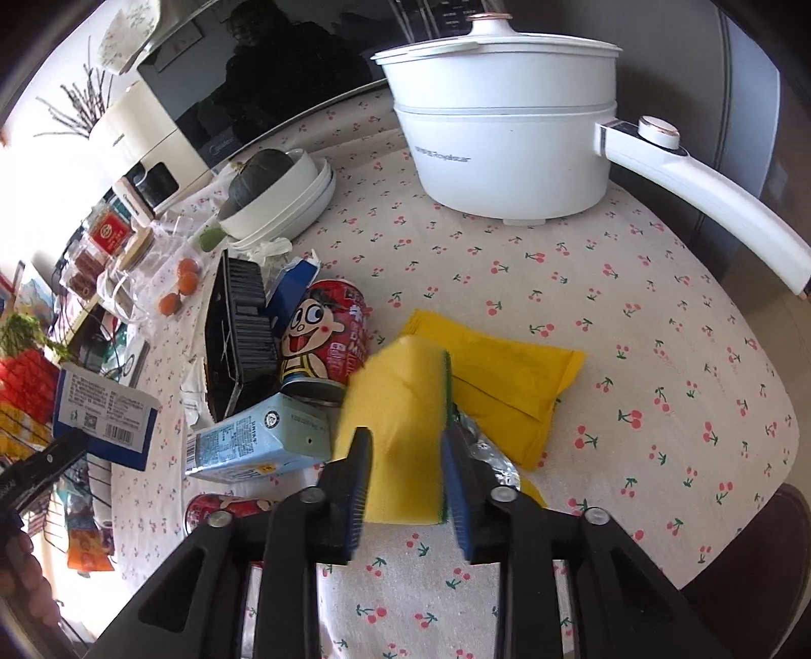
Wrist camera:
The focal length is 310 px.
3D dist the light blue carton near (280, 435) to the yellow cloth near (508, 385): 13.3 cm
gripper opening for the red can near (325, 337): 5.8 cm
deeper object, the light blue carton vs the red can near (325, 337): the red can
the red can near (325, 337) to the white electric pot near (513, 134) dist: 20.0 cm
